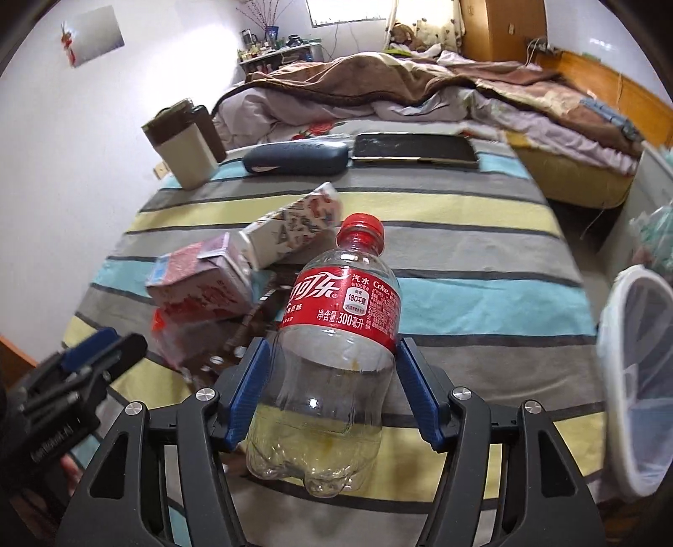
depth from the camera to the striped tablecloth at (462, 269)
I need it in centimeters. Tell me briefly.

17.2 cm from the camera.

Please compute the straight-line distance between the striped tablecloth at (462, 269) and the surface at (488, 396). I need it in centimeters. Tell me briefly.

That's roughly 9.3 cm.

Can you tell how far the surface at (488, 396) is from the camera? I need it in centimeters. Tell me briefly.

It's 11.8 cm away.

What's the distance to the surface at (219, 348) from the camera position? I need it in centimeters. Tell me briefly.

Approximately 16.7 cm.

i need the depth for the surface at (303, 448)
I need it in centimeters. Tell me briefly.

Somewhere near 8.5 cm.

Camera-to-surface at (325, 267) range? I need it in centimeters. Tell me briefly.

12.1 cm or so.

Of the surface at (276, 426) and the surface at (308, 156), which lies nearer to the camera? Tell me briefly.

Going with the surface at (276, 426).

